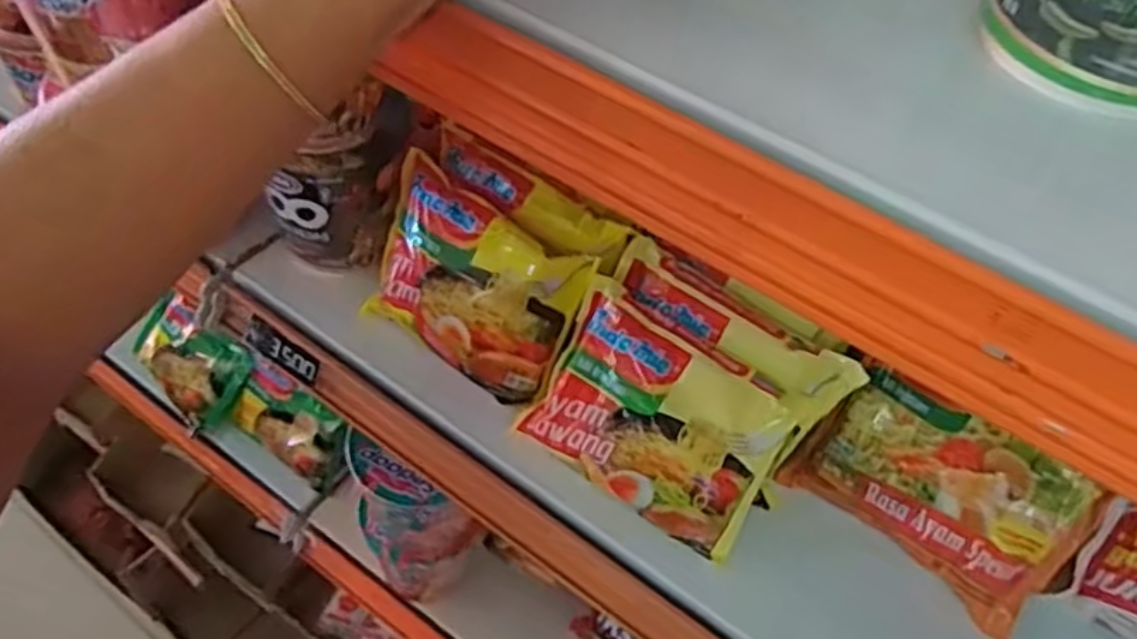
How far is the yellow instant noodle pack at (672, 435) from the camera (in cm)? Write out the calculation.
Opposite edges: (565, 353), (758, 491)
Physical size ≈ 13.3 cm
Size in pixels = sqrt((758 - 565)^2 + (491 - 353)^2) = 237 px
Focal length ≈ 870 px
Depth = focal length * physical size / size in pixels = 870 * 13.3 / 237 = 48.8 cm
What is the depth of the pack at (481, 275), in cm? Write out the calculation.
Opposite edges: (389, 231), (566, 339)
Physical size ≈ 12.6 cm
Size in pixels = sqrt((566 - 389)^2 + (339 - 231)^2) = 207 px
Depth = focal length * physical size / size in pixels = 870 * 12.6 / 207 = 53.0 cm
